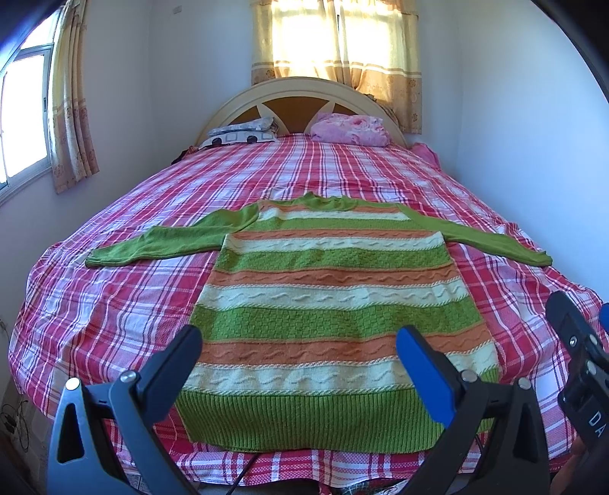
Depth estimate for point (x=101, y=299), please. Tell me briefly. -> Roughly 0.305 meters from the viewpoint.
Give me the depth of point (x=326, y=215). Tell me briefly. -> Around 0.493 meters.
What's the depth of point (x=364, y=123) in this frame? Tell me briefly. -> Approximately 1.380 meters.
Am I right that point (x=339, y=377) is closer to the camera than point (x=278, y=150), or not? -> Yes
